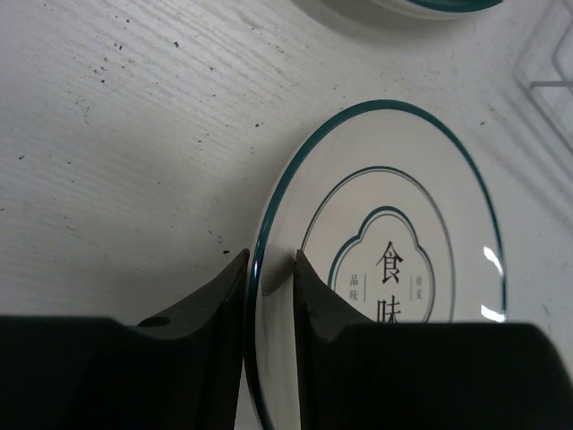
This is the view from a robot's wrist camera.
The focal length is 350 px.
- Which of the spot at pixel column 543, row 229 and the spot at pixel column 150, row 44 is the camera farther from? Answer in a sentence.
- In terms of distance to the camera, between the spot at pixel column 543, row 229 and the spot at pixel column 150, row 44 the larger belongs to the spot at pixel column 543, row 229.
- Depth to the spot at pixel column 167, row 90, please. Answer in a sentence.
- The z-distance from the camera to the spot at pixel column 167, row 90 is 15.1 centimetres.
- checking depth order, the spot at pixel column 131, row 245 or the spot at pixel column 517, row 256 nearer the camera? Answer in a sentence.
- In the depth comparison of the spot at pixel column 131, row 245 and the spot at pixel column 517, row 256, the closer one is the spot at pixel column 131, row 245.
- Is the spot at pixel column 233, row 409 less than 15 centimetres out from the lens?
- yes
- So how far is the spot at pixel column 271, row 169 from the spot at pixel column 167, row 90? Answer in a sentence.
- The estimated distance from the spot at pixel column 167, row 90 to the spot at pixel column 271, row 169 is 5.9 centimetres.
- Estimate the camera's range to the spot at pixel column 271, row 169. Answer in a sentence.
- The spot at pixel column 271, row 169 sits 17.6 centimetres from the camera.
